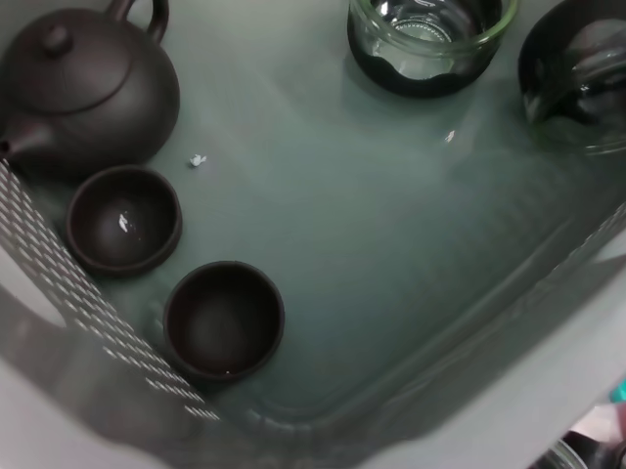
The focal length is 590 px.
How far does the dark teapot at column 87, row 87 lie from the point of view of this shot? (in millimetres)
The dark teapot at column 87, row 87 sits about 250 mm away.
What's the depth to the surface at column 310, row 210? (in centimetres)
I'd estimate 28 cm.
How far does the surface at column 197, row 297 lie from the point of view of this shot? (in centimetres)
Its depth is about 25 cm.
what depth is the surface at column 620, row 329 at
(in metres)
Approximately 0.07 m.
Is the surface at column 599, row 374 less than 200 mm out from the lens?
yes
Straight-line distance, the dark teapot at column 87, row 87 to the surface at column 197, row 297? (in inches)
Roughly 4 in in a straight line.
